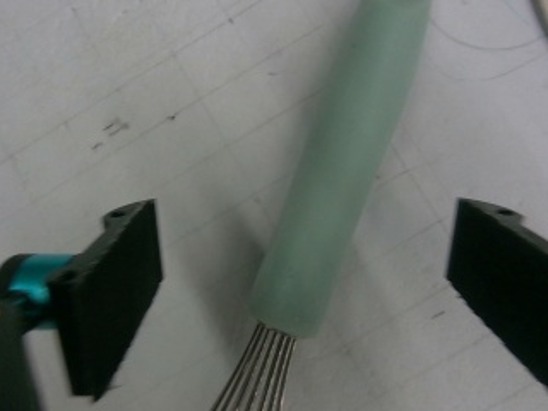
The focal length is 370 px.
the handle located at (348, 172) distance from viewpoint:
10 centimetres
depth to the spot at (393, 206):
12 centimetres
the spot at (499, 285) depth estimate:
8 centimetres
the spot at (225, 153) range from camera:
12 centimetres
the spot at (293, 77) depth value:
12 centimetres
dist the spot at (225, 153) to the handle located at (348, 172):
4 centimetres
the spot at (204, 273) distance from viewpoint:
12 centimetres
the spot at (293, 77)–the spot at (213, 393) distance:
11 centimetres
